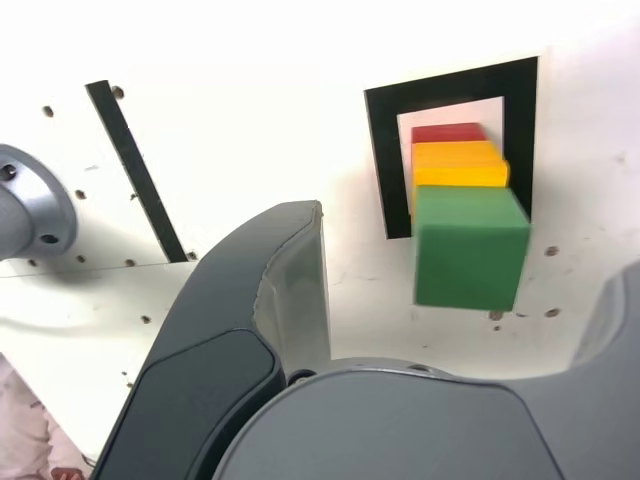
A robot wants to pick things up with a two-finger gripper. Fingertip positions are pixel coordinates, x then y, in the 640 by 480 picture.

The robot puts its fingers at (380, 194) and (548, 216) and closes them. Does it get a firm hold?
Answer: Yes

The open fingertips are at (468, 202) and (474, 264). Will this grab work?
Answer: No

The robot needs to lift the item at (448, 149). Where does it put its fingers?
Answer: [[388, 224], [534, 228]]

